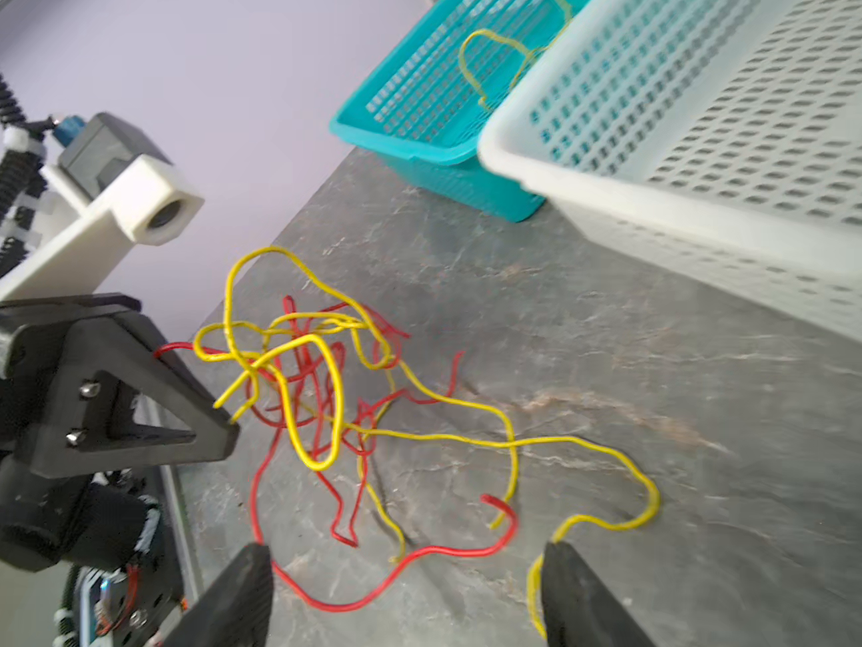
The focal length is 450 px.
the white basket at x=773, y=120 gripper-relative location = right by 241 mm, up by 60 mm, forward by 246 mm
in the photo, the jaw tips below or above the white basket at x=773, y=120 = below
